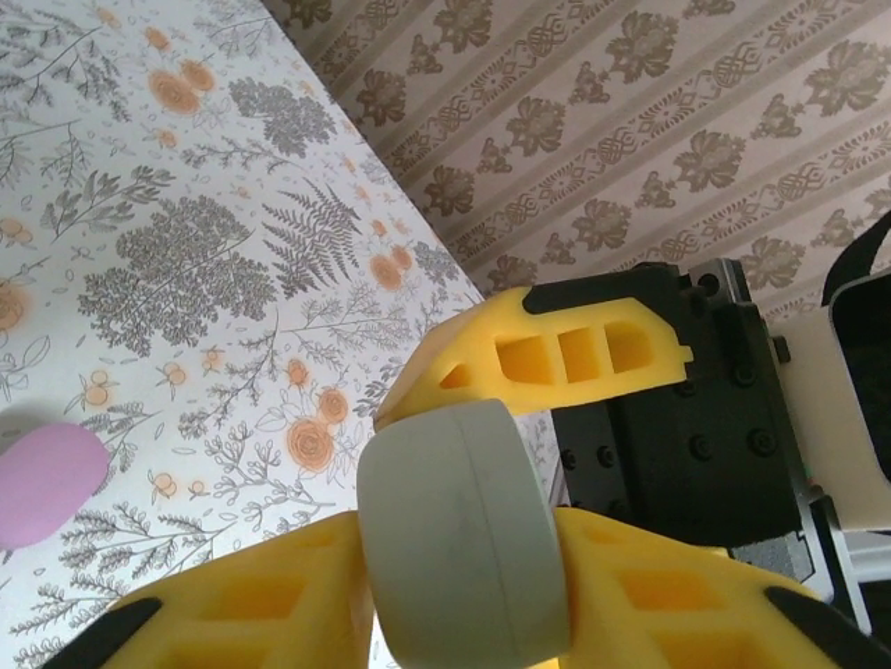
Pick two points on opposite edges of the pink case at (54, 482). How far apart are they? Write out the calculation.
True span ≈ 4.9 cm
Opposite edges: (54, 424), (54, 531)
Span in the image = 531 - 424 = 107 px
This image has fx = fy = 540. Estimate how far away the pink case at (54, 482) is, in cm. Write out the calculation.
Depth = focal length × true span / span in the image = 540 × 4.9 / 107 = 24.7 cm
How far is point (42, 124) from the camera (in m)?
0.343
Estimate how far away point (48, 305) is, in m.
0.300
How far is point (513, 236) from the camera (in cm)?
70.2
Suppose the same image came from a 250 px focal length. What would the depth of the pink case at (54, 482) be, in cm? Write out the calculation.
Depth = focal length × true span / span in the image = 250 × 4.9 / 107 = 11.4 cm
